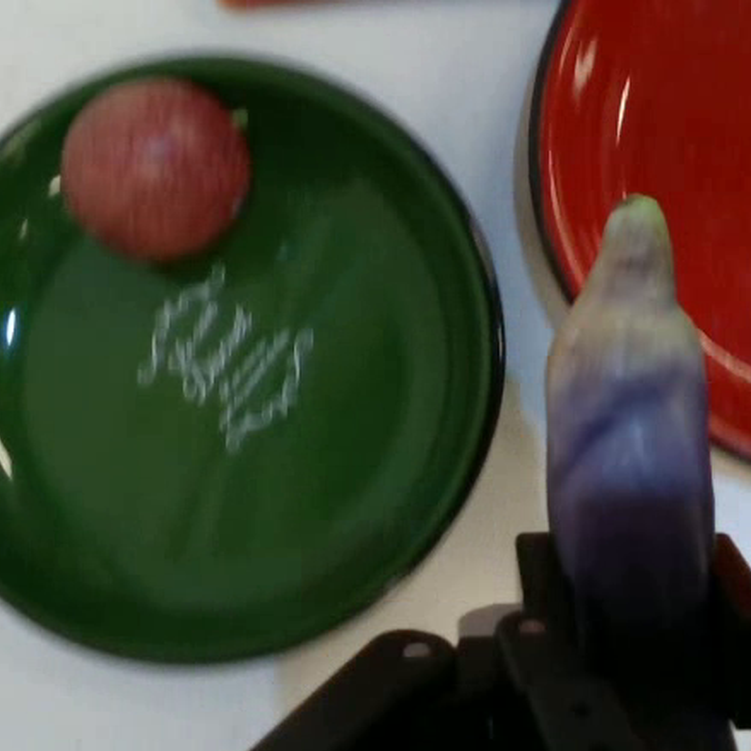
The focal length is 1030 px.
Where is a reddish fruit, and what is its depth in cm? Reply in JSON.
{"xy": [154, 154], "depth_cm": 34.0}
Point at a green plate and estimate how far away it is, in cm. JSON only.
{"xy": [192, 457], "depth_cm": 38.4}
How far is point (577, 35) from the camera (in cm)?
35.2
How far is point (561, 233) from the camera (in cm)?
34.5
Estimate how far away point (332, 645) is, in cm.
37.5
